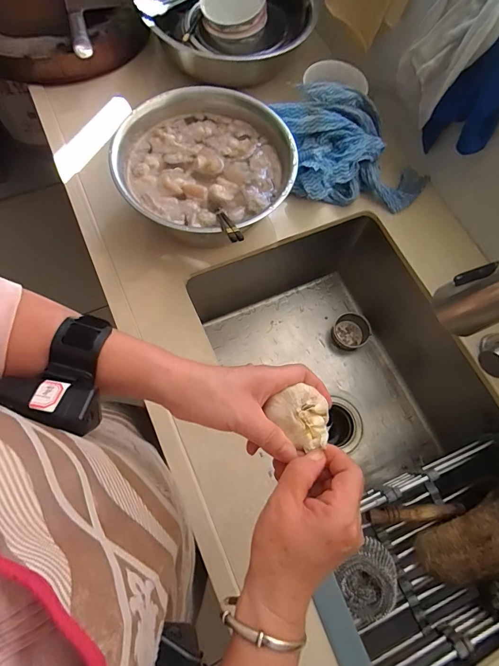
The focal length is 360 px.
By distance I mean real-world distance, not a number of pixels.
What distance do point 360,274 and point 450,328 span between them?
1.513ft

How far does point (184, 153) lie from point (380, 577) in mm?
639

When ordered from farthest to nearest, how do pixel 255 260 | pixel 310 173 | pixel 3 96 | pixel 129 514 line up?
pixel 3 96 > pixel 255 260 > pixel 310 173 > pixel 129 514

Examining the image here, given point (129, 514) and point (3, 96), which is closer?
point (129, 514)

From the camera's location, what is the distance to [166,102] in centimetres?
54.9

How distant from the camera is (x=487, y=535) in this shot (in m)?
0.460

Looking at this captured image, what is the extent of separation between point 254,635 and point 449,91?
66.8 centimetres

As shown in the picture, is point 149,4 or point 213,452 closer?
point 213,452

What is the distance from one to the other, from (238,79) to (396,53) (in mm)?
281

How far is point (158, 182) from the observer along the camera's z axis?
52.1 centimetres

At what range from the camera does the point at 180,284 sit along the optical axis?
0.557 metres

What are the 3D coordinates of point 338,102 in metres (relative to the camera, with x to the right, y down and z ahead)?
(0.151, -0.391, 0.611)

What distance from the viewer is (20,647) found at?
0.477 feet

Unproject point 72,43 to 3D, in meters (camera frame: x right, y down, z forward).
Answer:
(-0.303, -0.495, 0.616)

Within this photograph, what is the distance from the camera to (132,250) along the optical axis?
556 millimetres

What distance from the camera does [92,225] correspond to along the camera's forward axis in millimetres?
562

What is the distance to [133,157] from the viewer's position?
0.529 meters

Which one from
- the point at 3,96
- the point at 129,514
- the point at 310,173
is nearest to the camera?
the point at 129,514

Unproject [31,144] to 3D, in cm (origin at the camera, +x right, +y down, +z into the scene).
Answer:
(-85.0, -73.2, 140.2)

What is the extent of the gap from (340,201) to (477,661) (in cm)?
65.0

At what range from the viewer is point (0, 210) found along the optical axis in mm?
1409

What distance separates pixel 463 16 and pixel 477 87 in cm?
8.9

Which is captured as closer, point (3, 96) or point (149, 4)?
point (149, 4)
